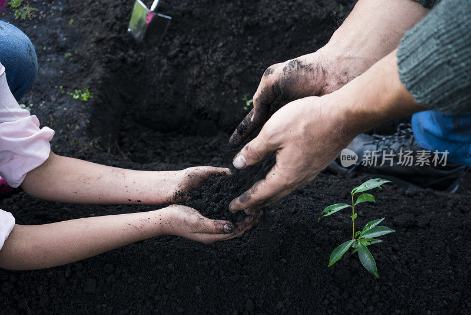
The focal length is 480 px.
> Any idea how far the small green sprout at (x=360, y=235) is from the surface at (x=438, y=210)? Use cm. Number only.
22.1
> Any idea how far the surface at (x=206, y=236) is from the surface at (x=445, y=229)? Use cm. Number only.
39.3
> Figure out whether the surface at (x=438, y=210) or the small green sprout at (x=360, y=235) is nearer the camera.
small green sprout at (x=360, y=235)
